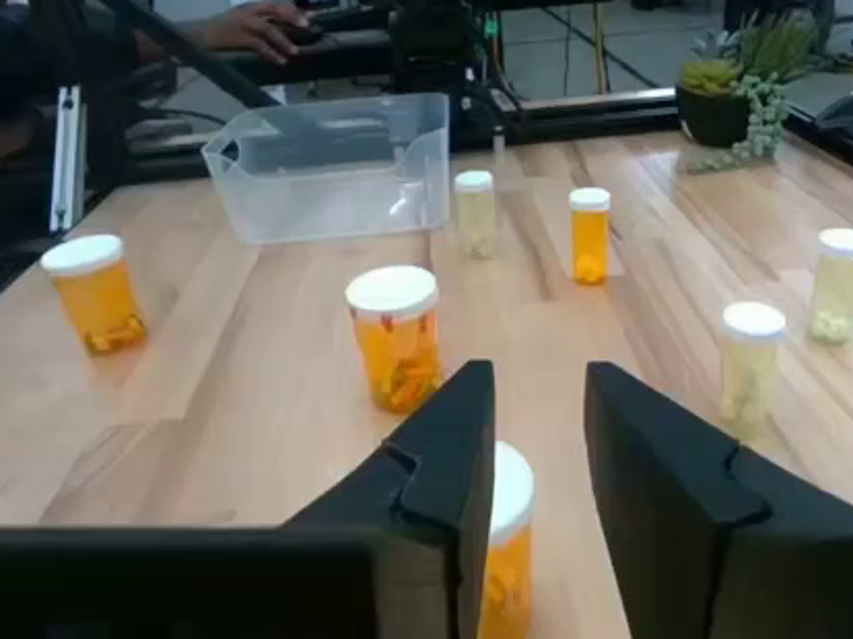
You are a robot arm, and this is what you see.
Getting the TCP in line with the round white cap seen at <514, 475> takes 0.2 cm to the left and 8.2 cm down.
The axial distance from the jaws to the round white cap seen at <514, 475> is 8.5 cm.
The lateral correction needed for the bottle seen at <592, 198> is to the right.
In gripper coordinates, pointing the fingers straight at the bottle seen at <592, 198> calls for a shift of 5.6 cm to the right and 5.1 cm down.
